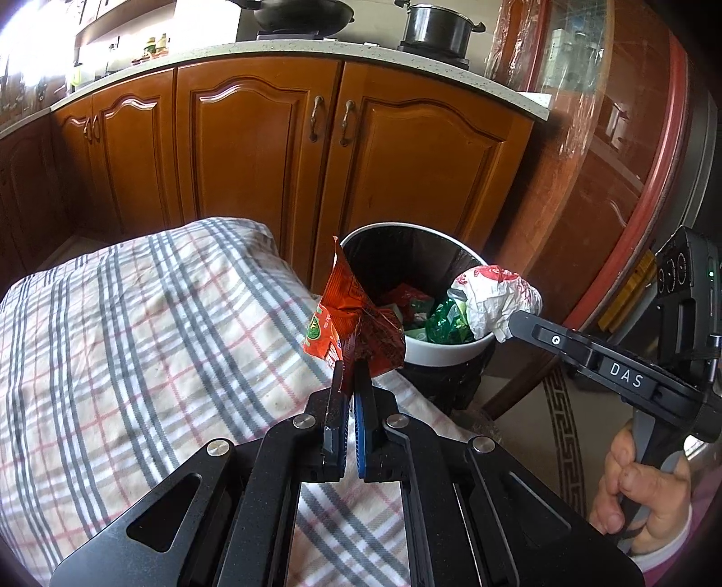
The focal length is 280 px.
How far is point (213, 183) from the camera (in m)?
0.667
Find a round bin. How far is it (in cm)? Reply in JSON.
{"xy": [387, 255], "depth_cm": 37.0}
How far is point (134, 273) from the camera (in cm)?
24.1
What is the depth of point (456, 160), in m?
0.543
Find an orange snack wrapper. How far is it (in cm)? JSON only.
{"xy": [347, 328], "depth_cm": 11.2}
